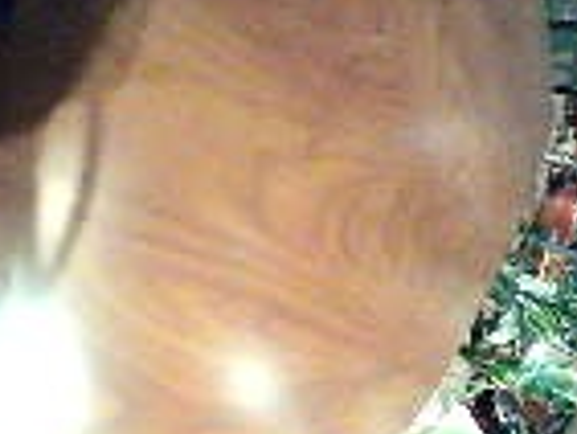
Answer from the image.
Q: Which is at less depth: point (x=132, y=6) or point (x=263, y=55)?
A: That's point (x=132, y=6).
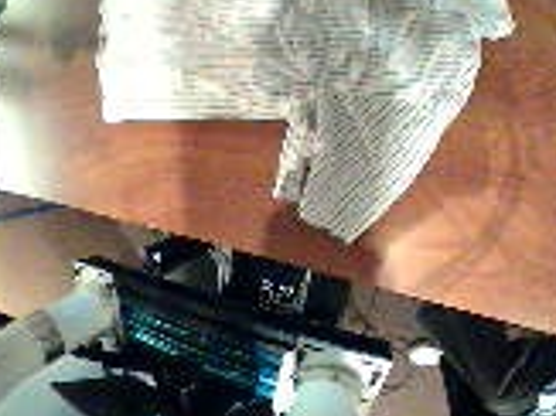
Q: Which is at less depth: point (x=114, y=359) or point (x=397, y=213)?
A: That's point (x=397, y=213).
